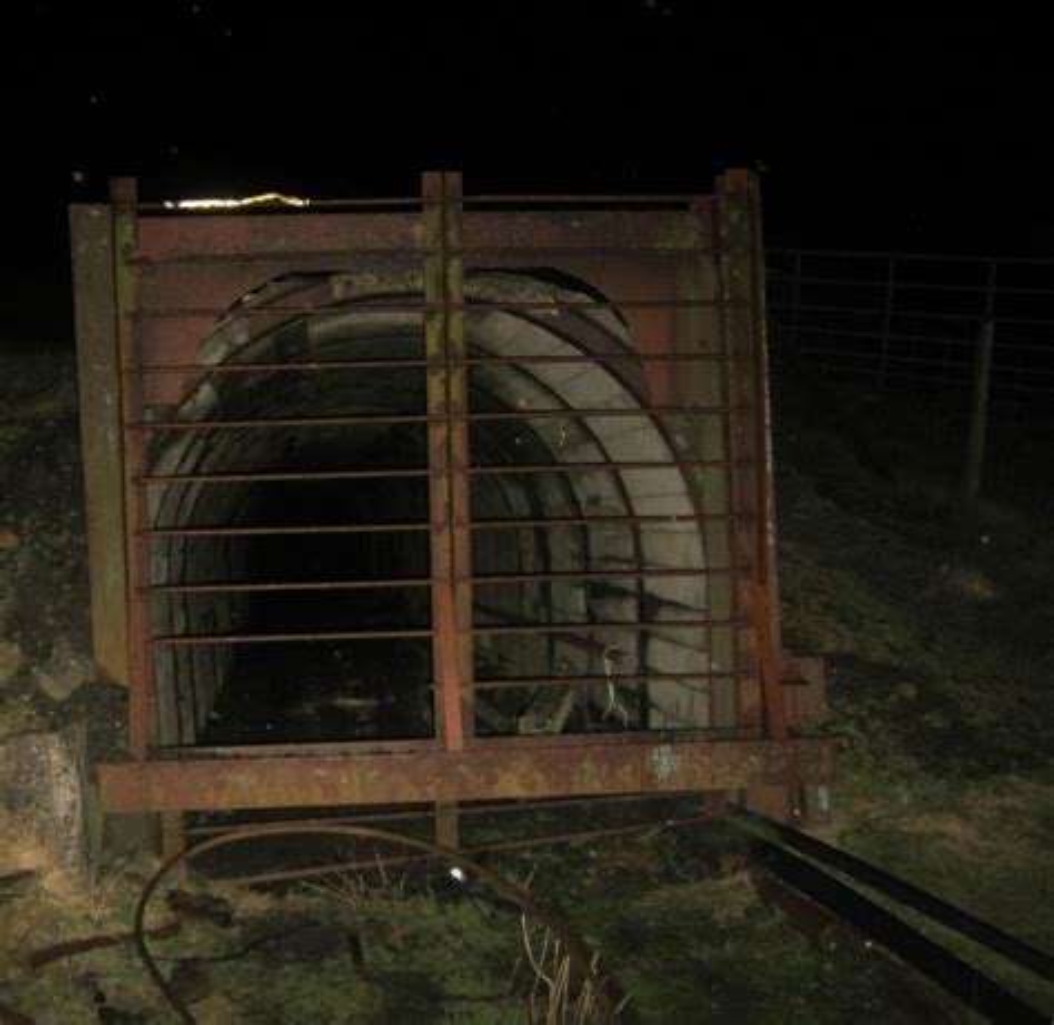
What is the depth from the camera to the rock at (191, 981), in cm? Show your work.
Edge pixels: (191, 957), (191, 1004)
Real size across the line of sight ≈ 20.3 cm
Size in the image = 1004 - 957 = 47 px
Focal length ≈ 1180 px
Distance = focal length × real size / size in the image = 1180 × 20.3 / 47 = 509.7 cm
